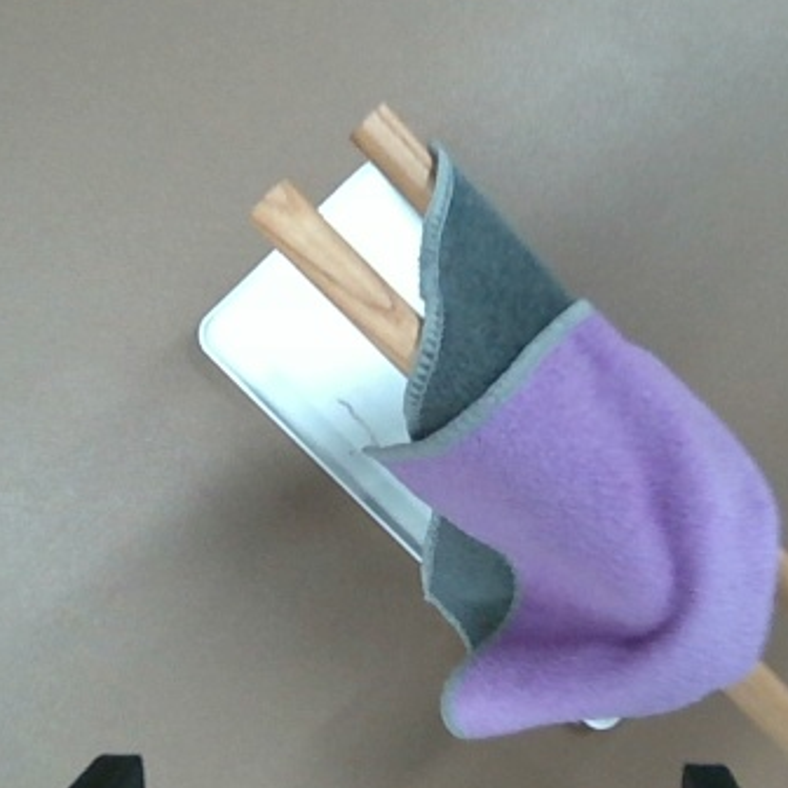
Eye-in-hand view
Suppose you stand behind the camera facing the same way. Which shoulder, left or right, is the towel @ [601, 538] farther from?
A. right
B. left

B

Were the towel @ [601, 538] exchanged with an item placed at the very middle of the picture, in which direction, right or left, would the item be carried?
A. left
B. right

B

